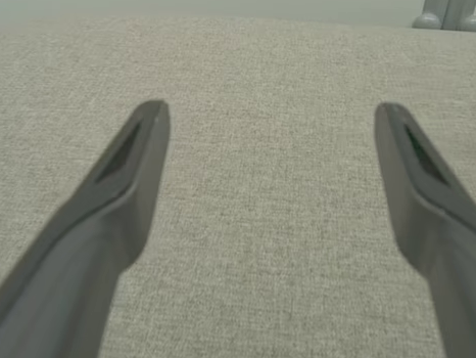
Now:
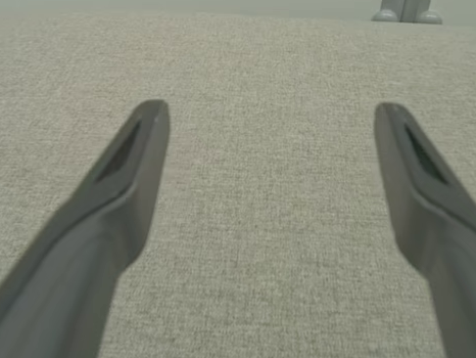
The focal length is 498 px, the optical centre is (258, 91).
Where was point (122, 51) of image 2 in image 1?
[157, 60]
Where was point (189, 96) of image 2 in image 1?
[231, 112]
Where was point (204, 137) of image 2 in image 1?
[249, 160]
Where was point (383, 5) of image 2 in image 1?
[425, 9]
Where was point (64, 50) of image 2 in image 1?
[97, 58]
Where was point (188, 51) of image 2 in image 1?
[228, 61]
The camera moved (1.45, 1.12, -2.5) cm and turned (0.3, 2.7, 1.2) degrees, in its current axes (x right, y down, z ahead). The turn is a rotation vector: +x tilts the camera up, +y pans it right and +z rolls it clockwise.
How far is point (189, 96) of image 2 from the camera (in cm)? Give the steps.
Match in image 1: (231, 112)
Lens distortion: small
Corrected for the turn = (231, 112) rotated by (-0.3, -2.7, -1.2) degrees = (208, 116)
Disparity in y = 116 - 96 = 20 px
Pixels from centre = 116 - 91 = 25 px
Depth = (focal length * move down - pixels from centre * move ahead) / disparity = (498 * 1.12 - 25 * (-2.5)) / 20 = (557.76 - (-62.5)) / 20 = 620.26 / 20 = 31.0 cm
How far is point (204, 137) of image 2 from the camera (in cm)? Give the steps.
Match in image 1: (249, 160)
Lens distortion: small
Corrected for the turn = (249, 160) rotated by (-0.3, -2.7, -1.2) degrees = (227, 163)
Disparity in y = 163 - 137 = 26 px
Pixels from centre = 163 - 91 = 72 px
Depth = (focal length * move down - pixels from centre * move ahead) / disparity = (498 * 1.12 - 72 * (-2.5)) / 26 = (557.76 - (-180)) / 26 = 737.76 / 26 = 28.4 cm
